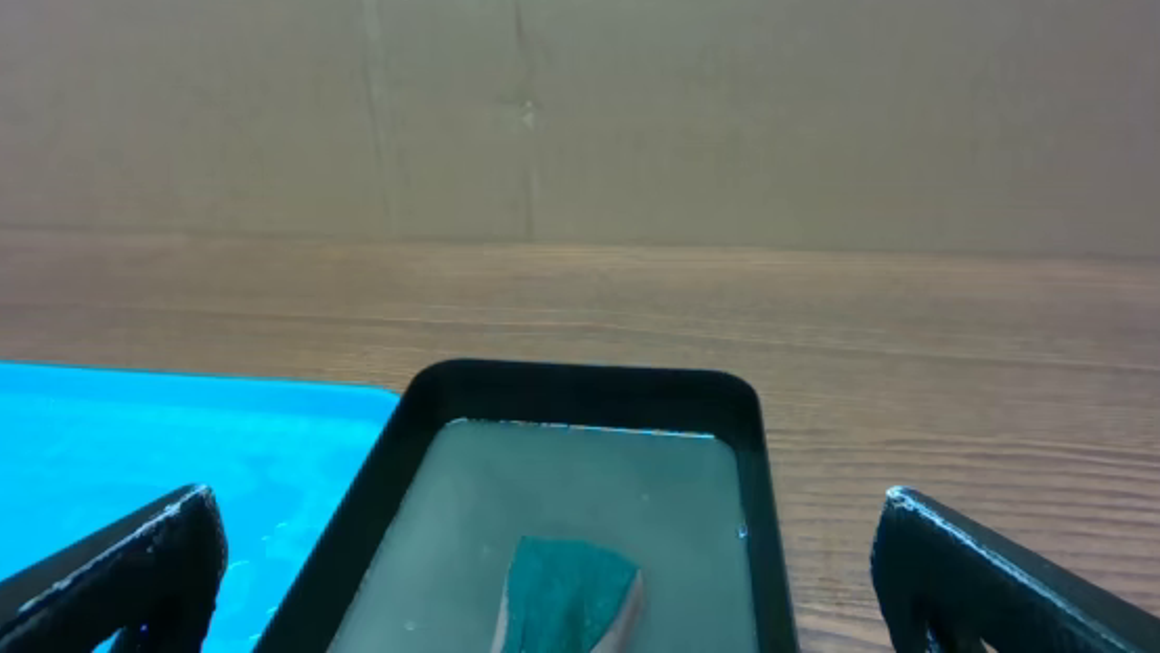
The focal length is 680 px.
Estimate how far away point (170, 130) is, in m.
0.685
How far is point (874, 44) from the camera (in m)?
0.528
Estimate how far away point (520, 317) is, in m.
0.524
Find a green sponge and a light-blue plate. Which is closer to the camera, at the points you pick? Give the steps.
Green sponge: at (572, 601), depth ≈ 26.2 cm
Light-blue plate: at (32, 451), depth ≈ 40.4 cm
Depths: 26.2 < 40.4
Closer to the camera: green sponge
